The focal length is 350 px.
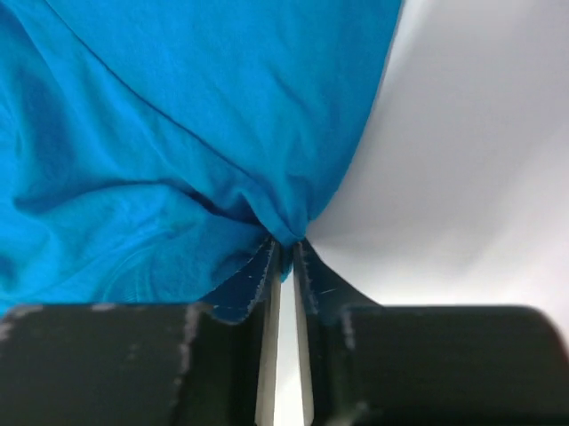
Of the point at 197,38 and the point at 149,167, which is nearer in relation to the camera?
the point at 197,38

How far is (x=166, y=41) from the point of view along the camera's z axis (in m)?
0.132

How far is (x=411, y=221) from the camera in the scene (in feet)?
0.426

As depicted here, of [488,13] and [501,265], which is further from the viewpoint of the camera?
[501,265]

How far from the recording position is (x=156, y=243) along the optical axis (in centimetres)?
17.6

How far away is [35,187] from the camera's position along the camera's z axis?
170mm

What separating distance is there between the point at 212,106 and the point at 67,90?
76mm

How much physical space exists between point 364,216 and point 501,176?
0.048m

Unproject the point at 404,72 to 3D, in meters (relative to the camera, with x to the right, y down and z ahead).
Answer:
(0.037, -0.045, 0.109)

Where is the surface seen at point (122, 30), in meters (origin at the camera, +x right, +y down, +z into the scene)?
(-0.066, -0.074, 0.137)

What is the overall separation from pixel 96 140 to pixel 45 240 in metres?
0.067

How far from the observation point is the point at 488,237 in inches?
4.76

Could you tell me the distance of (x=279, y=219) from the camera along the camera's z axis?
14.2cm

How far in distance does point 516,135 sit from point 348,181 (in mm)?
55

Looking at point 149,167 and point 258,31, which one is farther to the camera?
point 149,167

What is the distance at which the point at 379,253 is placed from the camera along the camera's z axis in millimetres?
141

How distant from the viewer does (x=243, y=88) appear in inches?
5.15

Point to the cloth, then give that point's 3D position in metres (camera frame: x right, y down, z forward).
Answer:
(178, 133), at (-0.047, -0.035, 0.149)
